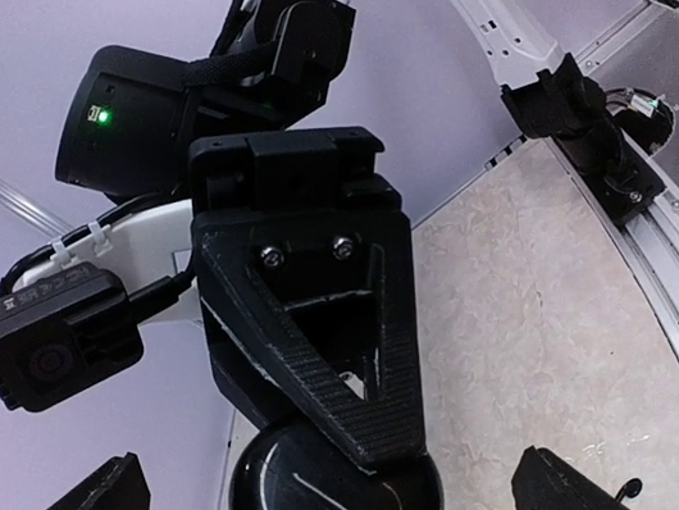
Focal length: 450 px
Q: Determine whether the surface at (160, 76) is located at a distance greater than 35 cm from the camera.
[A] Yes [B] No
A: B
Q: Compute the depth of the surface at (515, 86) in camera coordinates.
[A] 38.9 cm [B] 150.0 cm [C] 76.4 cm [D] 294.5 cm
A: A
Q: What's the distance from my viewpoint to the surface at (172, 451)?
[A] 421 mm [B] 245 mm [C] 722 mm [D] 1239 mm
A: C
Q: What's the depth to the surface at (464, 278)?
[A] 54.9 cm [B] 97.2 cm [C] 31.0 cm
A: A
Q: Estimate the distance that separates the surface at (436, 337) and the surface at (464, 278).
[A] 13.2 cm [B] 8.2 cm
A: B
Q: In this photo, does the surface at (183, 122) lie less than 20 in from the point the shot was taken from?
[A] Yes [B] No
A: A
